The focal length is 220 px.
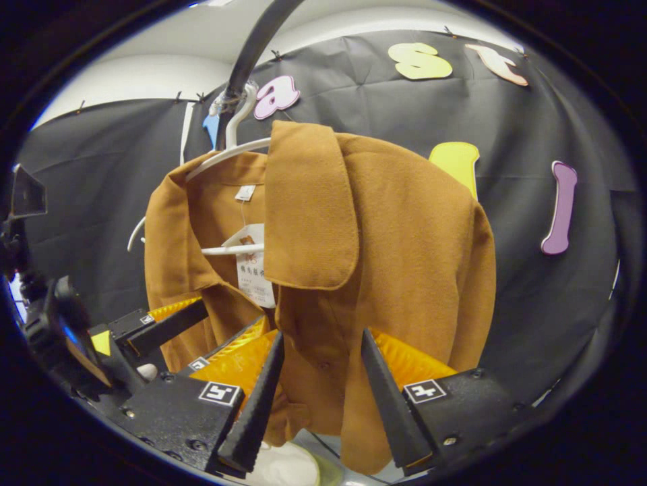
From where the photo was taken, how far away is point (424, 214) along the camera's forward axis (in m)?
0.110

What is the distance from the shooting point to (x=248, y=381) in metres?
0.073

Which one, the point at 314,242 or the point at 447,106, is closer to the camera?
the point at 314,242

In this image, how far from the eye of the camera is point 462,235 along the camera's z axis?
0.336 ft

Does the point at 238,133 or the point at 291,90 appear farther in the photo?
the point at 238,133

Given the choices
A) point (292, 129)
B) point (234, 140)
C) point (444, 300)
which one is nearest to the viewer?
point (444, 300)

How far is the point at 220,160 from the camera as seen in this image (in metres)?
0.172

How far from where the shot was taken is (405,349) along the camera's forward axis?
0.098 metres

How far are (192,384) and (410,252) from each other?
0.432ft

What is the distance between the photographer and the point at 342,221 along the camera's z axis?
4.64 inches

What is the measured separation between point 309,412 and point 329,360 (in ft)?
0.610

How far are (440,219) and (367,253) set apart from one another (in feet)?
0.156

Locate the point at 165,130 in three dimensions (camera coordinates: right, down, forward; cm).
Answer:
(-83.8, -69.1, 76.4)

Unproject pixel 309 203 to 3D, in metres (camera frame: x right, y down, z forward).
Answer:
(-0.008, -0.026, 0.122)

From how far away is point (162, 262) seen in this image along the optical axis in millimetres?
159

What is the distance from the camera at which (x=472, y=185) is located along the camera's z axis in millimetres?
418

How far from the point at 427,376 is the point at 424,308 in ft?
0.152
